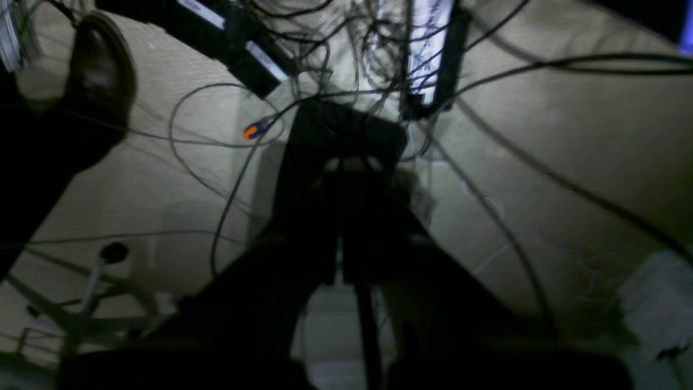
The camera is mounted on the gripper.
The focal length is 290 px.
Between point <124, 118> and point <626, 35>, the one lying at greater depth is point <124, 118>.
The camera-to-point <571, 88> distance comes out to 29.5 cm.
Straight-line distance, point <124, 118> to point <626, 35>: 48.8 cm.
